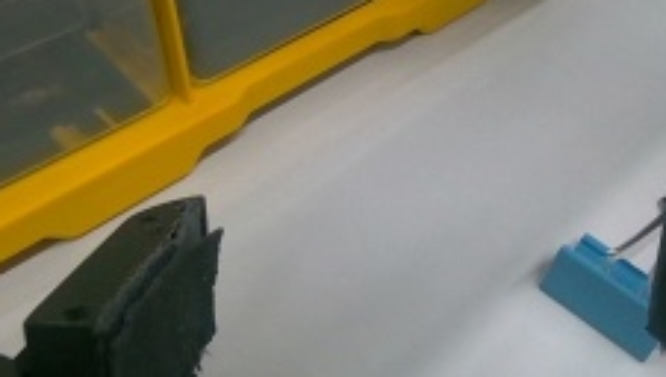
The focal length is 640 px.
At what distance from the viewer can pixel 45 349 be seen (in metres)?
0.068

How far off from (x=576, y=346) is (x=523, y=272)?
0.032 metres

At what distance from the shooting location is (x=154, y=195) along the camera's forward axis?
0.248m

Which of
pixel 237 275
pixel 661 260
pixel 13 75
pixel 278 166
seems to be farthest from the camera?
pixel 278 166

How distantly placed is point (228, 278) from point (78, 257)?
0.054 m

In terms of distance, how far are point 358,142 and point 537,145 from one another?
3.02 inches

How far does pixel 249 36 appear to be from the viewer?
0.830ft

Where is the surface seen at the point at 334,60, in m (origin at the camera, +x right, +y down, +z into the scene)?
(0.001, -0.057, 0.284)

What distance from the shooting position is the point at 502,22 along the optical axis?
33.1cm

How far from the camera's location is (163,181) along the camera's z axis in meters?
0.245

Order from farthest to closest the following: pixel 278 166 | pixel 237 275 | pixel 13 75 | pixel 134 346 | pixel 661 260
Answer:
1. pixel 278 166
2. pixel 237 275
3. pixel 13 75
4. pixel 661 260
5. pixel 134 346

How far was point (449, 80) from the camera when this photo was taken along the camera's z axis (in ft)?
0.971

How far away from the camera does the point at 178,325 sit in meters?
0.087

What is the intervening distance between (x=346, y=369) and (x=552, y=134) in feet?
0.466

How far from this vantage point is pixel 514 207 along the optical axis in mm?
244

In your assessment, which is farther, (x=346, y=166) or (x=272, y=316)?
(x=346, y=166)

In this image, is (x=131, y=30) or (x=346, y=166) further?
(x=346, y=166)

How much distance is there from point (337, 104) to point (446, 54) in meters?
0.066

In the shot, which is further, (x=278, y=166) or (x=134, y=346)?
(x=278, y=166)

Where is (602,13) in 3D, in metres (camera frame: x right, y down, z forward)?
(0.147, -0.095, 0.338)

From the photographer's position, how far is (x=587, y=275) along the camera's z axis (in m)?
0.203

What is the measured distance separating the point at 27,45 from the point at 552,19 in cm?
25.3

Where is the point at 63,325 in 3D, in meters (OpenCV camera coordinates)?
(-0.028, 0.014, 0.067)
